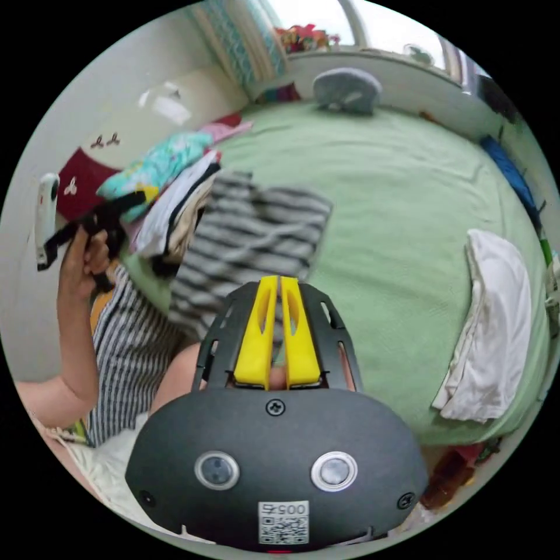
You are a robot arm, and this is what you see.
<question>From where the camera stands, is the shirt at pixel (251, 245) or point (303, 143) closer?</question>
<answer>the shirt at pixel (251, 245)</answer>
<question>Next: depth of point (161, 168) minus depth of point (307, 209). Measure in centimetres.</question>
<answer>12.1 cm</answer>
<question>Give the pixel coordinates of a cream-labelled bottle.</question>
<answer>no cream-labelled bottle in this image</answer>
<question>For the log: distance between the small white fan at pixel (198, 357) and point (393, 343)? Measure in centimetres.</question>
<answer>small white fan not visible</answer>
